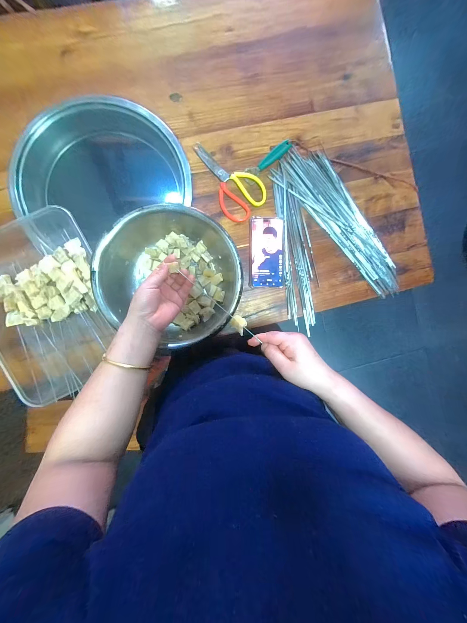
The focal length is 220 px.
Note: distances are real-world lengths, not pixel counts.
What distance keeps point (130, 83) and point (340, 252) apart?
0.621 m

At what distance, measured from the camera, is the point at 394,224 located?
0.553 meters

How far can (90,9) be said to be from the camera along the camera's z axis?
0.472 metres

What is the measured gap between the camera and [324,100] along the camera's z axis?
0.522 metres

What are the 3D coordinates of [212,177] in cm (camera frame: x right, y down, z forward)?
(-5.0, -31.3, 51.8)

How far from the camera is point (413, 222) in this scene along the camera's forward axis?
554 millimetres

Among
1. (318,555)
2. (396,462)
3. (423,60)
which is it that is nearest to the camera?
(318,555)

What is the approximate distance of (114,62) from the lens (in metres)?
0.491

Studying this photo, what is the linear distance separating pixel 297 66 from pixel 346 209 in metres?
0.339

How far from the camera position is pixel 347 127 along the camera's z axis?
0.531 metres

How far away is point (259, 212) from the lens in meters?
0.526

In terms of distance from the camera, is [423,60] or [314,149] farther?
[423,60]

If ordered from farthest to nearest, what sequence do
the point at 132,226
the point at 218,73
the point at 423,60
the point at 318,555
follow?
the point at 423,60, the point at 218,73, the point at 132,226, the point at 318,555

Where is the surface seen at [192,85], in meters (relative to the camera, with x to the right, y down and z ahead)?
(-0.094, -0.518, 0.508)

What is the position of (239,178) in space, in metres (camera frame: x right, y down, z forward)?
(0.014, -0.312, 0.520)

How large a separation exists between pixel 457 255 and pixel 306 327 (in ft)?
4.437

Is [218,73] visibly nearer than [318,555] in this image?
No

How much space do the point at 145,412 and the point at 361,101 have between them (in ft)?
2.776

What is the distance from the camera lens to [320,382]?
32.2 cm

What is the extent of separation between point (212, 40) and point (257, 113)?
18.1 cm

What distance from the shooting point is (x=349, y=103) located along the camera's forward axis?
53.0 cm

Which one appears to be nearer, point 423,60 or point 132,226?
point 132,226

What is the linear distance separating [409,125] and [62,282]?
50.26 inches
